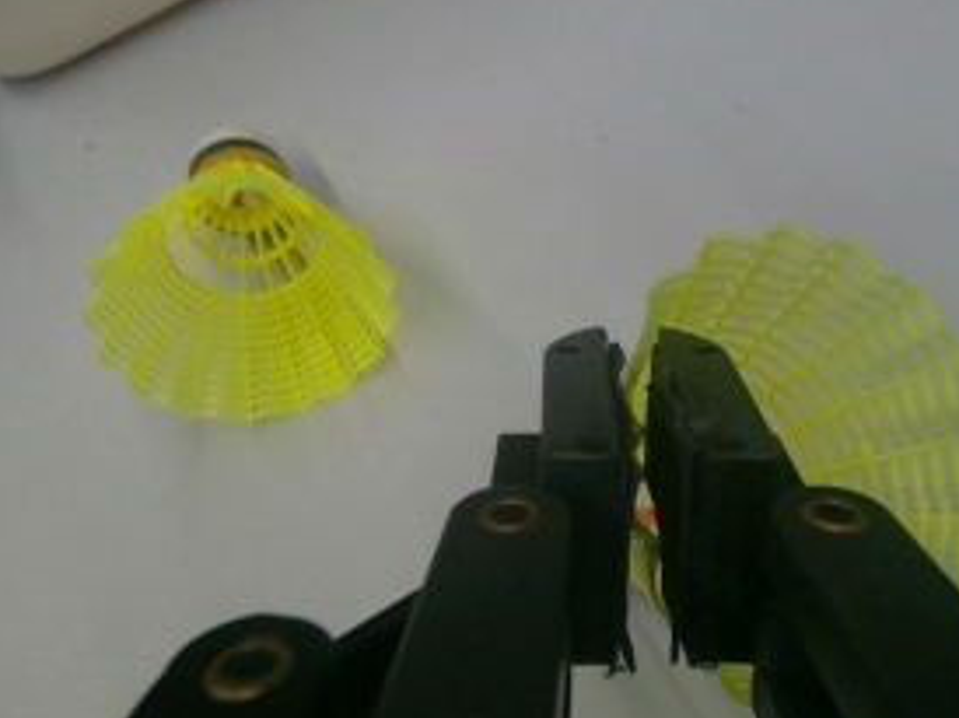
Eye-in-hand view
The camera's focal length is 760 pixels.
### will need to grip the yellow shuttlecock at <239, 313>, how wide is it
5.9 cm.

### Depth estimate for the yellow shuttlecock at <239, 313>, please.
19.4 cm.

